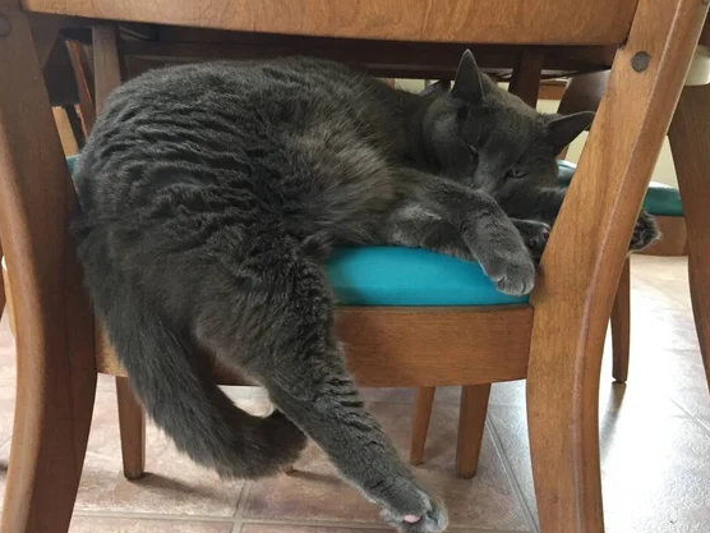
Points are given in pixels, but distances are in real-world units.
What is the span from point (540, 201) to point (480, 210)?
0.27 meters

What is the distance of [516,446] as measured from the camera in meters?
1.46

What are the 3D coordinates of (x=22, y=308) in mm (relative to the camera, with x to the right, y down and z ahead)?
(-346, 44, 621)

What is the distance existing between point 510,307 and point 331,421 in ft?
0.79

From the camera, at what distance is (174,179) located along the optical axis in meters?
0.64

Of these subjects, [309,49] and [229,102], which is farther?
[309,49]

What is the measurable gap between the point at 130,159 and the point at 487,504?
98 centimetres

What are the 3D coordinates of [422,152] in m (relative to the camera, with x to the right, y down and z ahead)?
(0.12, -0.21, 1.11)

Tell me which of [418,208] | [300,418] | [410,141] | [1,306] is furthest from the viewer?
[1,306]

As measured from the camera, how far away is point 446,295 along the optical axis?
0.67 m

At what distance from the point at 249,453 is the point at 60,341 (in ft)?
0.82

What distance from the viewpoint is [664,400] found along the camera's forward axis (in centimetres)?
178

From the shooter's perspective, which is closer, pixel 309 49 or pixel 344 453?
pixel 344 453

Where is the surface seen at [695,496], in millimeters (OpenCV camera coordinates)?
(730, 493, 1292)

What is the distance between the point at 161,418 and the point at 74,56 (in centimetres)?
129

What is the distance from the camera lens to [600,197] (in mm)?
610

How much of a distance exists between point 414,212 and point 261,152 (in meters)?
0.22

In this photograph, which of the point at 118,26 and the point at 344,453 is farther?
the point at 118,26

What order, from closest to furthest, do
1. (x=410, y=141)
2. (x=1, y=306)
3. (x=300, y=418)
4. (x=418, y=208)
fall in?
(x=300, y=418), (x=418, y=208), (x=410, y=141), (x=1, y=306)

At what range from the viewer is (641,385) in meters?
1.87

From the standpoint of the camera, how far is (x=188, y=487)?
1247mm

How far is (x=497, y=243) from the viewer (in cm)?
71

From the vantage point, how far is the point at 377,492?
2.21ft
